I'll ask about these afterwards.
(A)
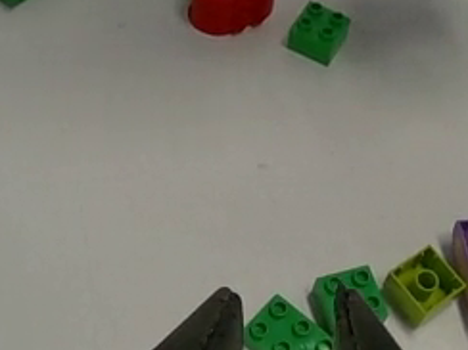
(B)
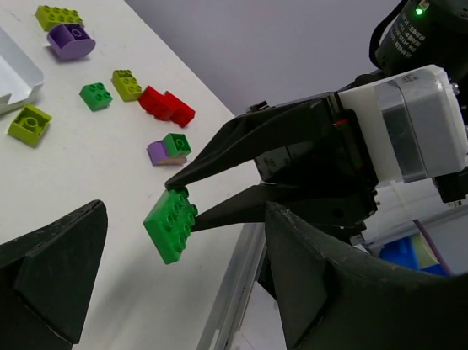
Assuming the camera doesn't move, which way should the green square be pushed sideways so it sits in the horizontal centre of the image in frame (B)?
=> Right
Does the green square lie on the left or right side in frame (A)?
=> Right
